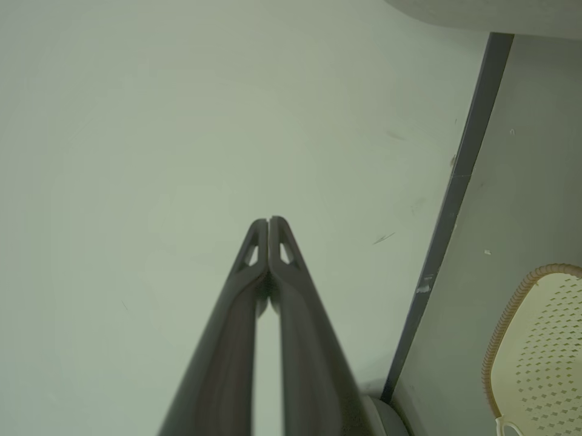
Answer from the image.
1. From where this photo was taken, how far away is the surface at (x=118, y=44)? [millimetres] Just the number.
389
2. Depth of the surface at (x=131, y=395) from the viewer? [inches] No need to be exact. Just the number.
34
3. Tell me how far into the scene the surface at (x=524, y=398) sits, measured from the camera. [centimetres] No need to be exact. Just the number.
46
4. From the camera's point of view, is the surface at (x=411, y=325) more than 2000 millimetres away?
No
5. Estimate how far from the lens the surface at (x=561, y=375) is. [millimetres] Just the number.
463
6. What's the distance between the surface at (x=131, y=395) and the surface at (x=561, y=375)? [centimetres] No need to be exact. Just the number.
102
